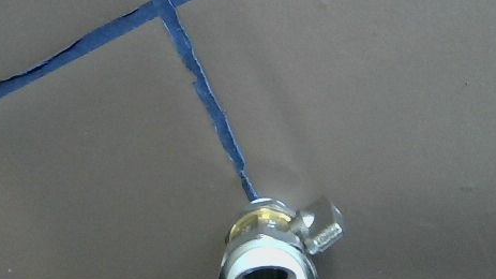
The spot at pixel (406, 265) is zero millimetres above the table.
